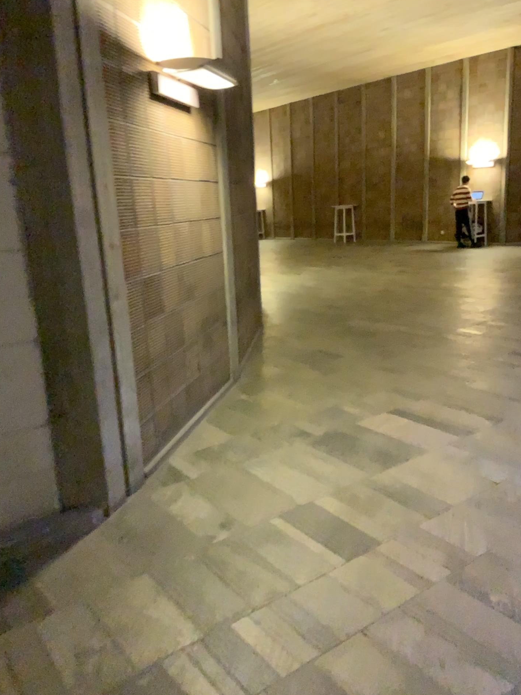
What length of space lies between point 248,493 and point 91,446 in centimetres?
81

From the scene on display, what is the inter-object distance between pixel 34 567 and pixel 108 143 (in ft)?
6.20

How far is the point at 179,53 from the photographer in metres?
3.57

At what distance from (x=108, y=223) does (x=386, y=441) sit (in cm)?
199

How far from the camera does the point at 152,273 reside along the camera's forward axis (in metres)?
3.22

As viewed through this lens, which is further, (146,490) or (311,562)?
(146,490)

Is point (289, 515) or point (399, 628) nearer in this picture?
point (399, 628)

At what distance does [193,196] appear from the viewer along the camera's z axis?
12.8 feet

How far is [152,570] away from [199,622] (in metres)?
0.38

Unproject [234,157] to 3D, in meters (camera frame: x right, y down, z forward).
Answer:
(-0.21, -1.56, 4.83)

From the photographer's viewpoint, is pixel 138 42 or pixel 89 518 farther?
pixel 138 42

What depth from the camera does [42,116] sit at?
2.36 m

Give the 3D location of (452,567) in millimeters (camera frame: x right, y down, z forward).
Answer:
(737, 846, 2280)

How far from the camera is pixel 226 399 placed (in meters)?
4.38

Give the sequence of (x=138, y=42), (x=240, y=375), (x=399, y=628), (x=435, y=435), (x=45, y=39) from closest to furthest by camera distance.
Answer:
(x=399, y=628), (x=45, y=39), (x=138, y=42), (x=435, y=435), (x=240, y=375)

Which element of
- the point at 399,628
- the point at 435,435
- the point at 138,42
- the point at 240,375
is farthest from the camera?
the point at 240,375

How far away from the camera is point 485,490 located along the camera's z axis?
9.37 ft

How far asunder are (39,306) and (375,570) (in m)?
1.76

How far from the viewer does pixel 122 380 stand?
9.65 ft

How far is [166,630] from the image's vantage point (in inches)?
79.4

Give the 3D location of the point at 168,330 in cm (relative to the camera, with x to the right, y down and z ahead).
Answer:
(-54, -10, 347)

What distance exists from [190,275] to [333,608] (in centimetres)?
235

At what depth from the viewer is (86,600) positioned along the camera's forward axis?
2.20 metres
